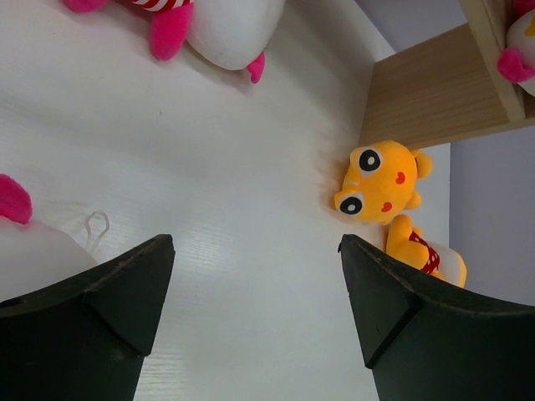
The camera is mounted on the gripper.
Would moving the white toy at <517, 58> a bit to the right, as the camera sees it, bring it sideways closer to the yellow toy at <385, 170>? no
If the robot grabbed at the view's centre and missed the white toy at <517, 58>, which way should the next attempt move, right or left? right
